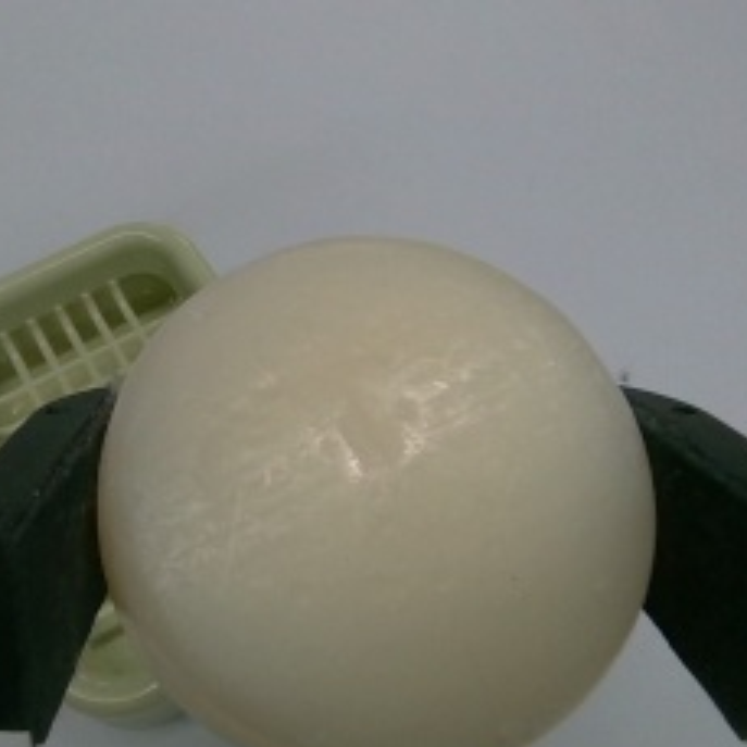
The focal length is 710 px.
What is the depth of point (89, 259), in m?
0.206
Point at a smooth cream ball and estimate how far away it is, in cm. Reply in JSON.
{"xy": [376, 513], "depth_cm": 7.2}
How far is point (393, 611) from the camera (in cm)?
7.0
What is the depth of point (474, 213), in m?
0.253
